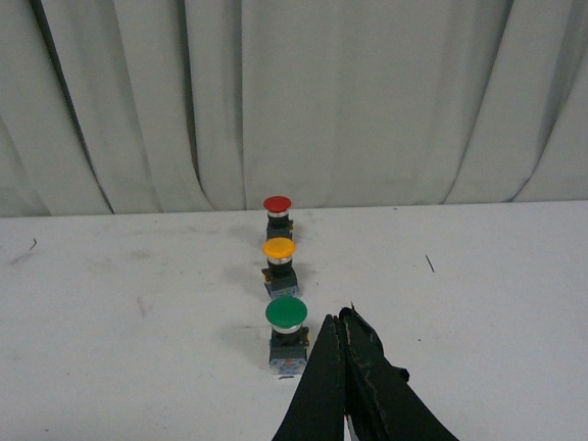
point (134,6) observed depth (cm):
49.4
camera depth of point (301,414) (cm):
6.6
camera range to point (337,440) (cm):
6.1
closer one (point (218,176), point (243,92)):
point (243,92)
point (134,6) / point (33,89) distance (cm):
19.1
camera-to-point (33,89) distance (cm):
55.3
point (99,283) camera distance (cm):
53.0
